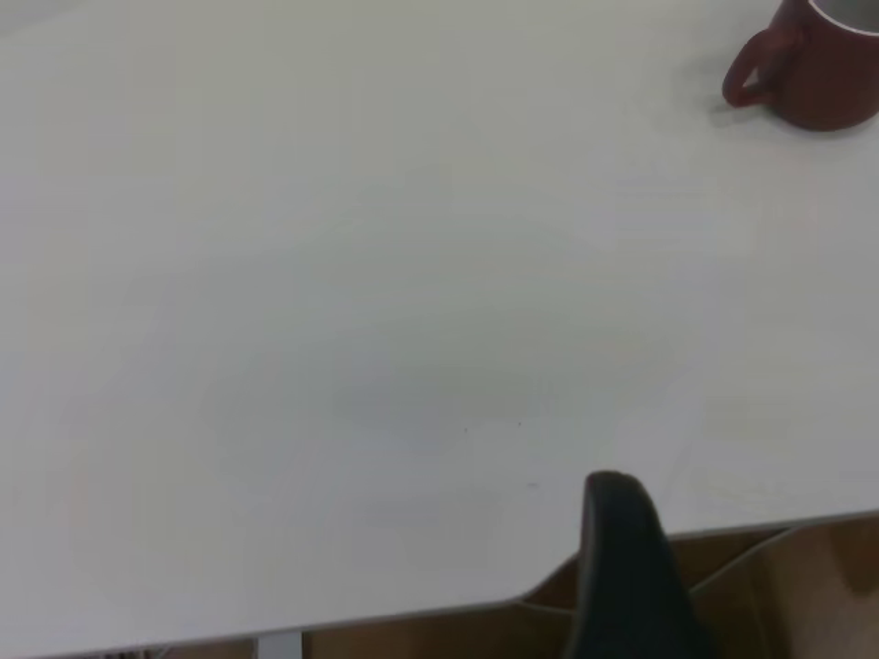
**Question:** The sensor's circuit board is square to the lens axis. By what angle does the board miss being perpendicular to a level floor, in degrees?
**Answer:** 63

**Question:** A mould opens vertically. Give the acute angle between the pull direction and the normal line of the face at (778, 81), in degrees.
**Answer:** 82

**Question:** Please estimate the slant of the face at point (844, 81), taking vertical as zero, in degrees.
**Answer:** 10

